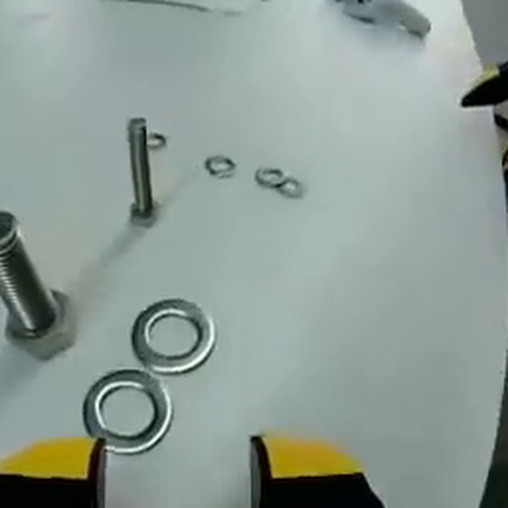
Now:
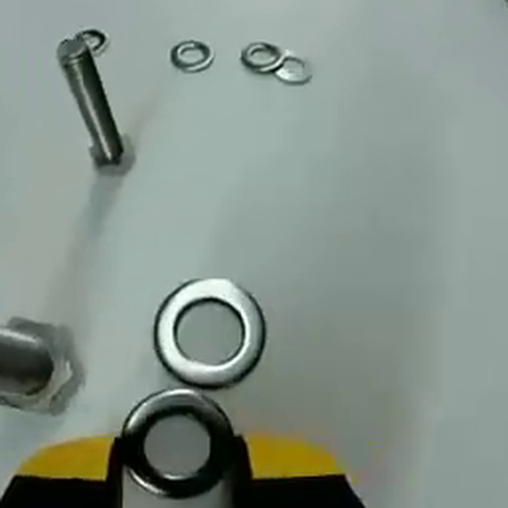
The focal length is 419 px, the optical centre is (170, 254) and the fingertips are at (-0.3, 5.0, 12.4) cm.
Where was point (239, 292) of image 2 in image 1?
[204, 315]
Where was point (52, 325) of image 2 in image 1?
[67, 295]
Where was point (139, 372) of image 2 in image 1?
[114, 349]
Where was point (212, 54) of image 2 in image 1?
[236, 168]
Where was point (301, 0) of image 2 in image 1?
[318, 143]
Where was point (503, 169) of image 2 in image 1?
[455, 285]
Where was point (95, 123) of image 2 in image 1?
[139, 182]
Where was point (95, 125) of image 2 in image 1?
[139, 183]
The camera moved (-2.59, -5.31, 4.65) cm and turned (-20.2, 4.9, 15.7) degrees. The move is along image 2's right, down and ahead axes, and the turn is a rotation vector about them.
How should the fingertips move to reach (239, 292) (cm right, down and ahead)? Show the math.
In image 1: (204, 315)
Lens distortion: small
Without the rotation = (204, 315) rotated by (20.2, -4.9, -15.7) degrees = (163, 161)
Shift in y = 161 - 292 = -131 px
Pixels from centre = 161 - 254 = -93 px
Depth = (focal length × move down - pixels from centre × move ahead) / shift = (419 × (-5.31) - (-93) × 4.65) / (-131) = (-2224.89 - (-432.45)) / (-131) = -1792.44 / (-131) = 13.7 cm
Right of the camera = (x - centre x) × depth / focal length = (239 - 170) × 13.7 / 419 = 2.3 cm
Down from the camera = (y - centre y) × depth / focal length = (292 - 254) × 13.7 / 419 = 1.2 cm
From the fingertips = (right, down, depth) - fingertips = (2.3, 1.2, 13.7) - (-0.3, 5.0, 12.4) = (2.6, -3.8, 1.3) cm
Is that point where the fingertips would close? no
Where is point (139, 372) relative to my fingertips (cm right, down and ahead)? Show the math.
In image 1: (114, 349)
Lens distortion: small
Without the rotation = (114, 349) rotated by (20.2, -4.9, -15.7) degrees = (86, 218)
Shift in y = 218 - 372 = -154 px
Pixels from centre = 218 - 254 = -36 px
Depth = (focal length × move down - pixels from centre × move ahead) / shift = (419 × (-5.31) - (-36) × 4.65) / (-154) = (-2224.89 - (-167.4)) / (-154) = -2057.49 / (-154) = 13.4 cm
Right of the camera = (x - centre x) × depth / focal length = (139 - 170) × 13.4 / 419 = -1.0 cm
Down from the camera = (y - centre y) × depth / focal length = (372 - 254) × 13.4 / 419 = 3.8 cm
From the fingertips = (right, down, depth) - fingertips = (-1.0, 3.8, 13.4) - (-0.3, 5.0, 12.4) = (-0.7, -1.2, 1.0) cm
Is that point where the fingertips would close? maybe
